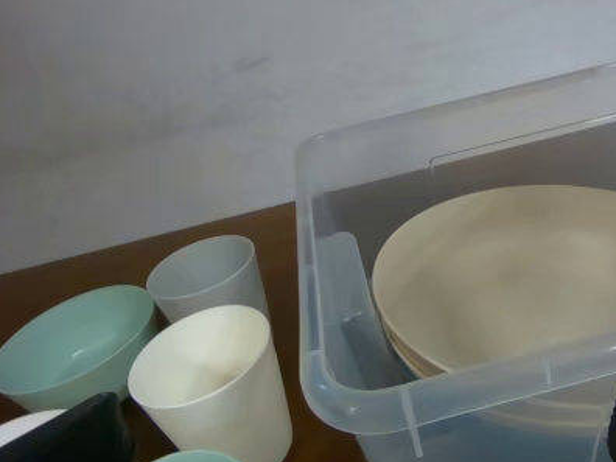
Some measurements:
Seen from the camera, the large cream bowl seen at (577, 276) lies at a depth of 12.9 inches.
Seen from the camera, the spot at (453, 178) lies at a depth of 15.6 inches.
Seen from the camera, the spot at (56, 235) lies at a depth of 25.8 inches.
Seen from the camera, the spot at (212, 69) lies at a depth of 22.5 inches.
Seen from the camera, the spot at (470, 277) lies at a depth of 13.4 inches.
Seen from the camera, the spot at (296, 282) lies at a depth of 18.9 inches.
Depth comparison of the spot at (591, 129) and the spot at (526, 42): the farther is the spot at (526, 42).
